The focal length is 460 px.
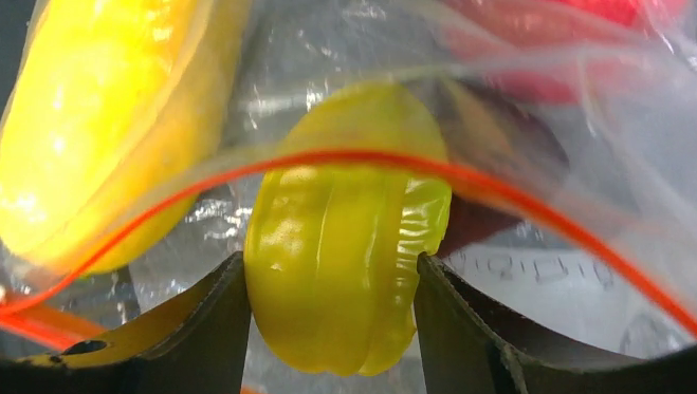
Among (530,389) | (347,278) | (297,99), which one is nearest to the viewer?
(530,389)

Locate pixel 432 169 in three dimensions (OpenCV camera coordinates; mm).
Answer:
(24, -8, 135)

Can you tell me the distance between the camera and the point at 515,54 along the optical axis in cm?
17.9

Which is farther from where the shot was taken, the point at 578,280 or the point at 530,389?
the point at 578,280

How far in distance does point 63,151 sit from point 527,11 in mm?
164

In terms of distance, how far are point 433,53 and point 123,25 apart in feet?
0.357

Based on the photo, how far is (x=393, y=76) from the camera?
17.8 cm

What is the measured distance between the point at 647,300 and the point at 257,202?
0.566 ft

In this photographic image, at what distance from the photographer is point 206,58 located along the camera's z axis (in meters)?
0.150

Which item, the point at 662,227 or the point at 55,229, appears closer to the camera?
the point at 55,229

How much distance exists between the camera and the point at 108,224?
13.9 centimetres

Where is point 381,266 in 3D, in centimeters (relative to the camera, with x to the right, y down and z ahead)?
(0.9, 1.9, 12.6)

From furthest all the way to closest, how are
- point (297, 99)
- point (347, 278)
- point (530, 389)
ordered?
point (297, 99)
point (347, 278)
point (530, 389)

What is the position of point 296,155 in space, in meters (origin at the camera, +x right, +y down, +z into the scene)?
(-0.015, -0.012, 0.131)

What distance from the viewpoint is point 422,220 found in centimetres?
13.3

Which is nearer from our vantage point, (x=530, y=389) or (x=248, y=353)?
(x=530, y=389)

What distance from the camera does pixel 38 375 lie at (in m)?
0.042

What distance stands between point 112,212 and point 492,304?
112 mm

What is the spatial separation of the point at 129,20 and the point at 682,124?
218mm

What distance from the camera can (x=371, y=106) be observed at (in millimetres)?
140

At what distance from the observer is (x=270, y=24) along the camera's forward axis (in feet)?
0.590

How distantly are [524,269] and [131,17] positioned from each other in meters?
0.171

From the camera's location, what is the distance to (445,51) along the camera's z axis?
7.03 inches
